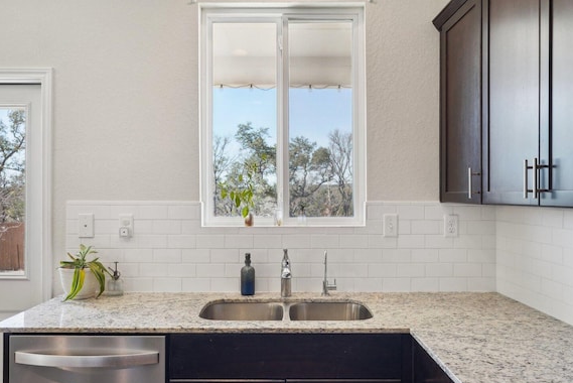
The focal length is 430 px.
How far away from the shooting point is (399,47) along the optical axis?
2352 millimetres

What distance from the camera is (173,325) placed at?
1736mm

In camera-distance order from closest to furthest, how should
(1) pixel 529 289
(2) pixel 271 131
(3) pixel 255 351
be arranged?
(3) pixel 255 351 < (1) pixel 529 289 < (2) pixel 271 131

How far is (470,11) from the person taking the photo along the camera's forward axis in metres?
1.92

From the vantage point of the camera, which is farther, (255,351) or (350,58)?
(350,58)

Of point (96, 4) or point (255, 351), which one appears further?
point (96, 4)

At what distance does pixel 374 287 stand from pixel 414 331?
0.68 metres

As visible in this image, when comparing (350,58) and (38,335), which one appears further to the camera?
(350,58)

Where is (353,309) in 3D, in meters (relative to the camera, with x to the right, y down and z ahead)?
(0.34, 0.60, 2.17)

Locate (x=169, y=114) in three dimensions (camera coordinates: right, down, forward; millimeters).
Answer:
(-639, -422, 2357)

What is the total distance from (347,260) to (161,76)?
56.3 inches

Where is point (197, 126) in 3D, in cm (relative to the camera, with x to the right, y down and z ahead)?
(-49, -36, 236)

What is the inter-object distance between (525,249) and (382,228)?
2.26 feet

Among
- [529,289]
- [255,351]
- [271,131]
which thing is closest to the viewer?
[255,351]

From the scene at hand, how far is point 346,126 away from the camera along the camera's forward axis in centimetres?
248

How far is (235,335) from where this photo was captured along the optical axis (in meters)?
1.71

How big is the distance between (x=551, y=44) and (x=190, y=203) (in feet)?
5.78

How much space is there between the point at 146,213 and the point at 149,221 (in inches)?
1.8

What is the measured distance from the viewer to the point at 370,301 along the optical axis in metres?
2.12

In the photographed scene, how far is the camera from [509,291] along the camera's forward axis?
2208 millimetres

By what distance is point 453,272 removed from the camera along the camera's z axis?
2.34 metres

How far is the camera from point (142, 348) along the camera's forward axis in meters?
1.71

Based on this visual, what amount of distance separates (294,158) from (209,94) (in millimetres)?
610
